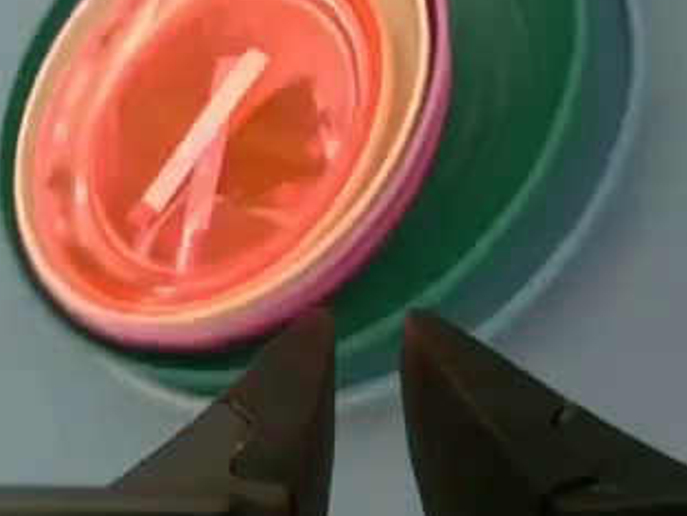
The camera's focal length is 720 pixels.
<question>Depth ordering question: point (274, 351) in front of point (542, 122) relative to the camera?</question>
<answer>yes</answer>
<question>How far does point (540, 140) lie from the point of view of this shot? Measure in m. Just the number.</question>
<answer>0.230</answer>
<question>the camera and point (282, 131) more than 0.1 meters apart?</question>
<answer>yes</answer>
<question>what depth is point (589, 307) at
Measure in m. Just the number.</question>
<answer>0.240</answer>
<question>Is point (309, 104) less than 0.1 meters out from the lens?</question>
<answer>no</answer>
